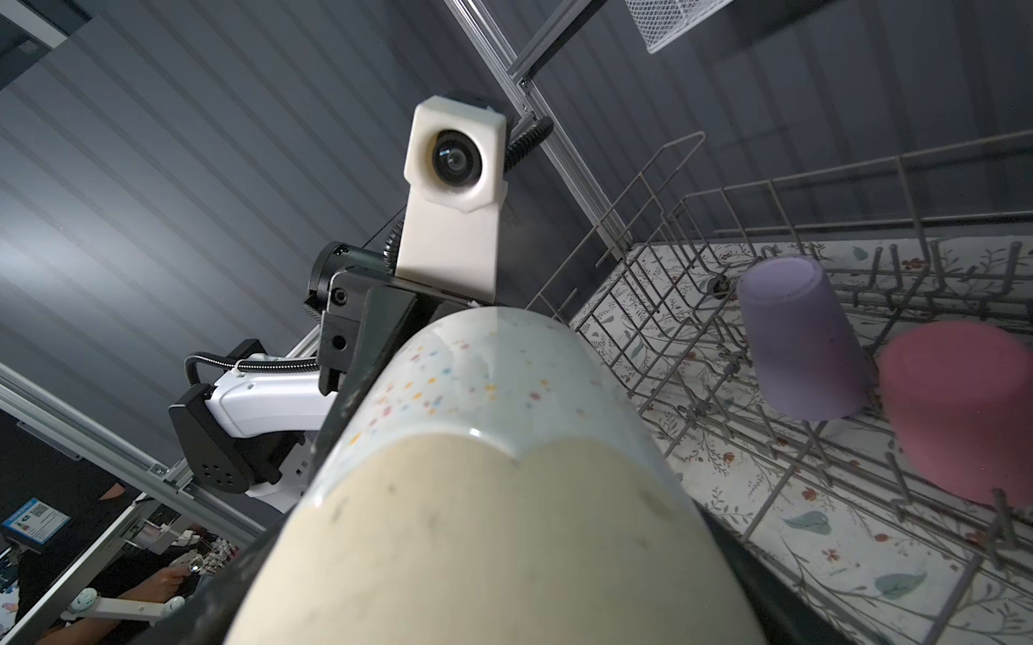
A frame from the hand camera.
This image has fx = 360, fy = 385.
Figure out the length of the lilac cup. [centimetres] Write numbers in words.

fourteen centimetres

